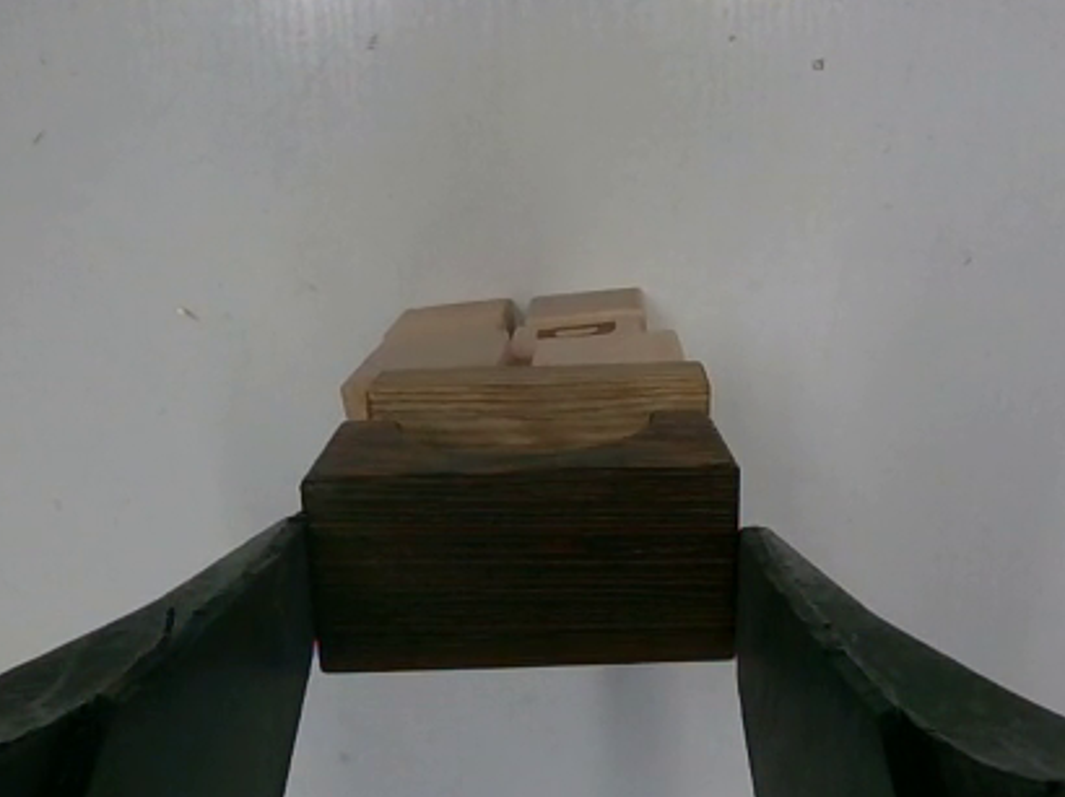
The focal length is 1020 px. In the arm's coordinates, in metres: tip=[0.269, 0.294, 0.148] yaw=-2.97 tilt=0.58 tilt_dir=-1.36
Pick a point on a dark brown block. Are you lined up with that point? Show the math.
Dark brown block: at (455, 559)
Spot straight below the gripper: (524, 543)
Offset right in the picture: about -0.009 m
Offset up in the picture: about 0.002 m
Picture right, in the arm's axes = (cos(yaw), sin(yaw)) = (cos(-2.97), sin(-2.97)) = (-0.985, -0.171)
Picture up, in the arm's axes = (-sin(yaw), cos(yaw)) = (0.171, -0.985)
Move = offset right * picture right + offset up * picture up = -0.009 * (-0.985, -0.171) + 0.002 * (0.171, -0.985) = (0.009, 0.000) m
Target = tip + move = (0.269, 0.294) + (0.009, 0.000) = (0.278, 0.294) m
Distance to move = sqrt(0.009^2 + 0.000^2) = 0.009 m
Lined up (within 0.02 m)? 0.009 < 0.02, so yes
